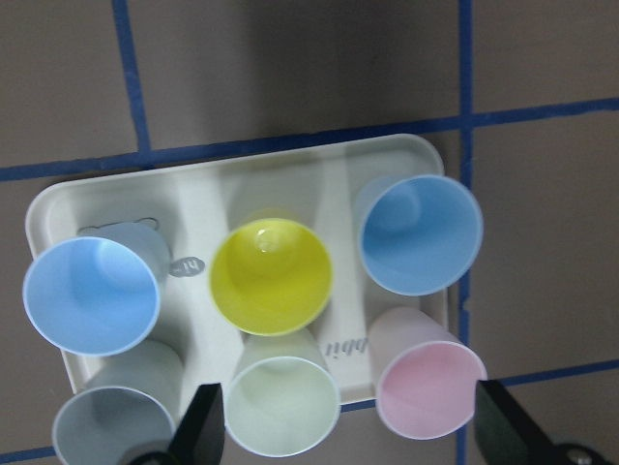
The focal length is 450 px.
Input: distance from pixel (466, 367) to pixel (102, 105)? In m, please.
Output: 0.311 m
Input: Next, the distance between pixel (107, 97) and pixel (597, 131). In m, please.
Output: 0.369 m
Input: How far away does pixel (597, 131) sit from the point where this was shot? In m, please.
Output: 0.354 m
Input: At what distance from the camera does pixel (562, 48) appear? In m, please.
Output: 0.334 m
Input: Depth to pixel (107, 97), please. In m, please.
Output: 0.308 m
Input: How far would I have to move to get from pixel (116, 172) to pixel (145, 194) in a straight line? In m, please.
Output: 0.025 m
Input: Find the distance between pixel (145, 194) and the camera. In m, please.
Output: 0.325 m
Input: distance camera pixel (466, 367)
In m, please.
Output: 0.311 m
